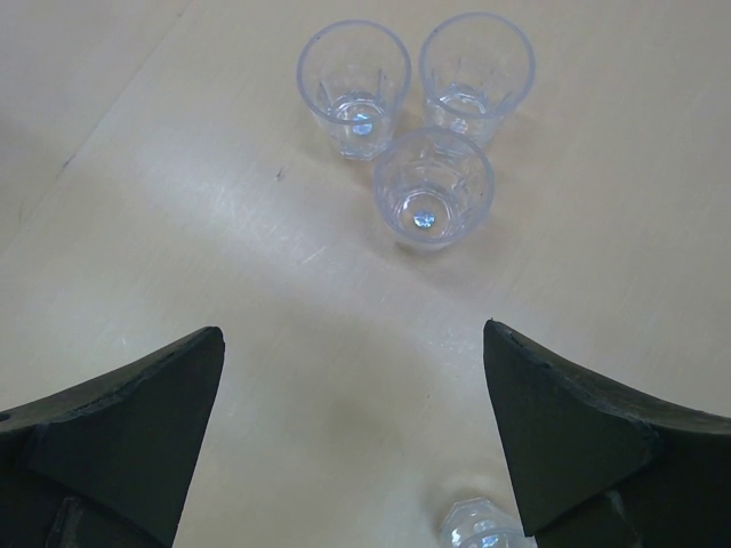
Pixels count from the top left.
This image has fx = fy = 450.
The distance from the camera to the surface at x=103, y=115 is 33 centimeters.
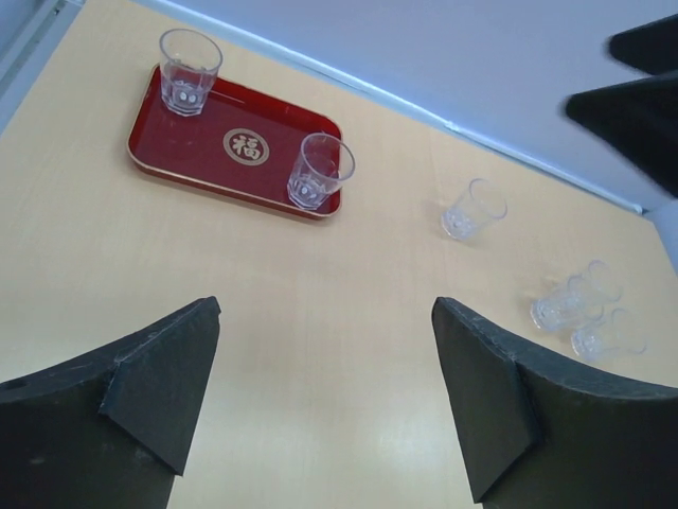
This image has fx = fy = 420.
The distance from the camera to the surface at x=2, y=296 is 32 centimeters.
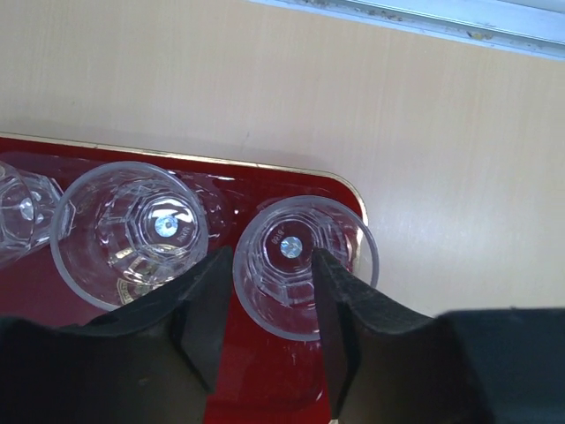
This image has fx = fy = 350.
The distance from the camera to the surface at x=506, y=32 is 23 centimeters.
